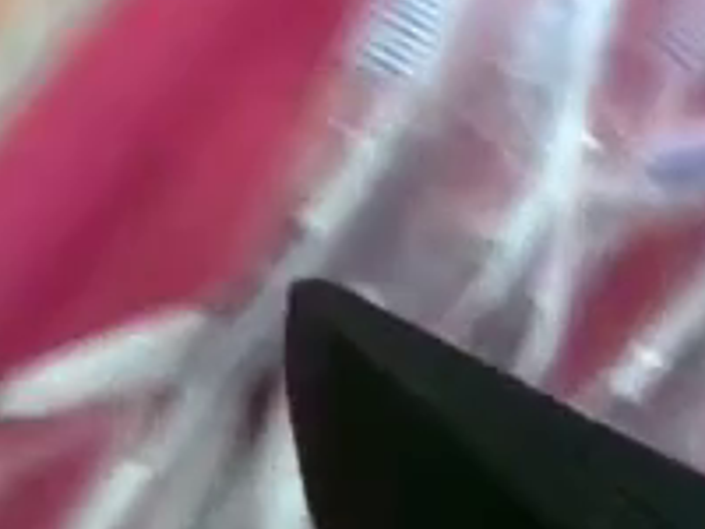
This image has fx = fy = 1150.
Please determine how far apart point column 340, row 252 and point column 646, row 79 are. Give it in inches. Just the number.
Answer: 3.1
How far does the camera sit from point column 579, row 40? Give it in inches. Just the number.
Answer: 10.4
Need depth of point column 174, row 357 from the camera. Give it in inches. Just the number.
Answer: 9.7
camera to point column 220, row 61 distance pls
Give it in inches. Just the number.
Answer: 11.1
